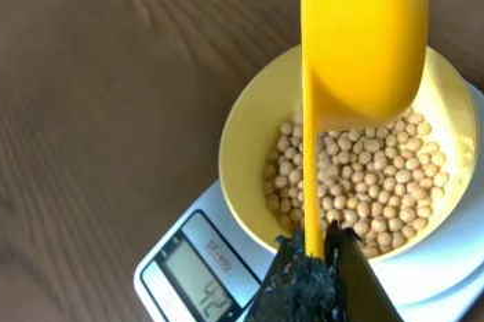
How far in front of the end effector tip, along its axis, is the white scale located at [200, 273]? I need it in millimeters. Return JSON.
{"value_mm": 121}

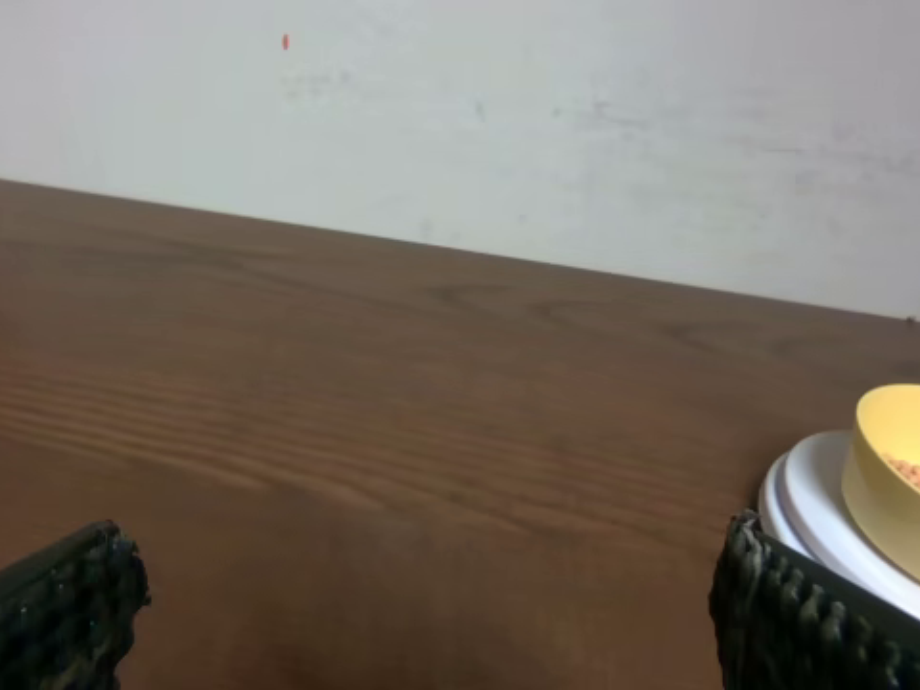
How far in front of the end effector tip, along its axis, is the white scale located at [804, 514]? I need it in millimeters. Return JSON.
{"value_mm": 165}

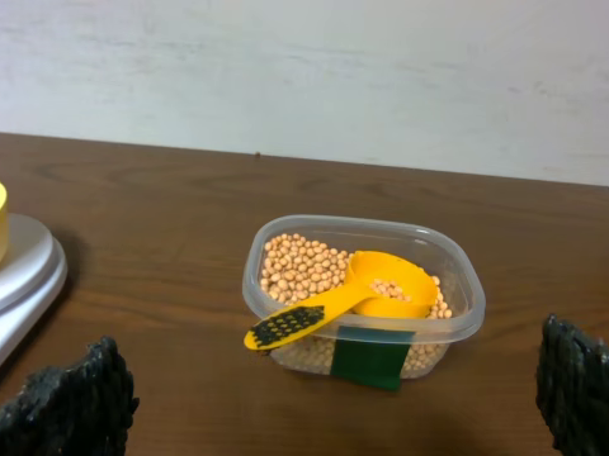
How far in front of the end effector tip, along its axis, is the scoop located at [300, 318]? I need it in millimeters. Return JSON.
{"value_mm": 111}

